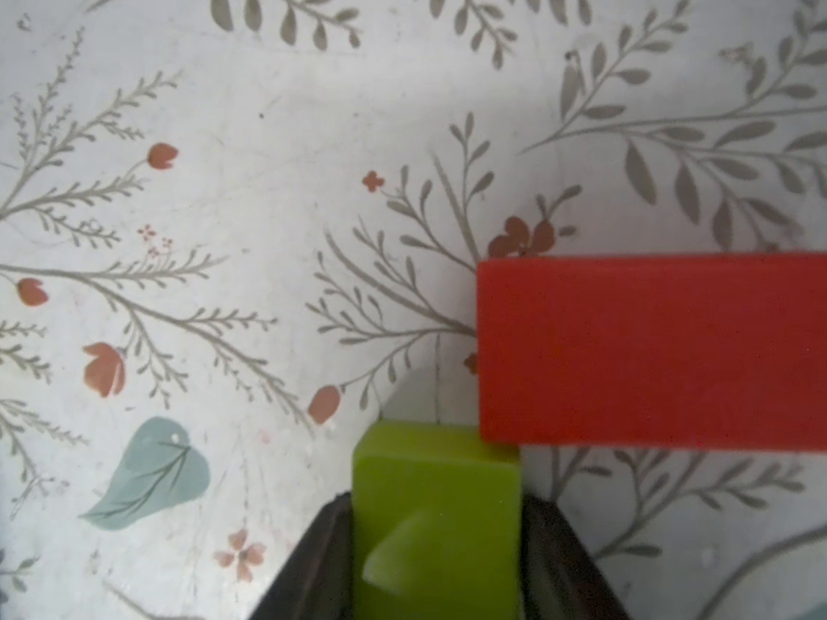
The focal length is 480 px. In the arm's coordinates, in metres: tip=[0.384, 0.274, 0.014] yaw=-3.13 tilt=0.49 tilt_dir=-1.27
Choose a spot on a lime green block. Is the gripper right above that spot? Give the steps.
Lime green block: at (436, 575)
Going straight down, the gripper lands at: (449, 528)
Offset right in the picture ≈ -0.001 m
Offset up in the picture ≈ -0.002 m
Picture right, in the arm's axes = (cos(yaw), sin(yaw)) = (cos(-3.13), sin(-3.13)) = (-1.000, -0.012)
Picture up, in the arm's axes = (-sin(yaw), cos(yaw)) = (0.012, -1.000)
Move = offset right * picture right + offset up * picture up = -0.001 * (-1.000, -0.012) + (-0.002) * (0.012, -1.000) = (0.001, 0.002) m
Goal = tip + move = (0.384, 0.274) + (0.001, 0.002) = (0.385, 0.276) m
Distance to move = sqrt(0.001^2 + 0.002^2) = 0.002 m
Lined up (within 0.02 m)? 0.002 < 0.02, so yes
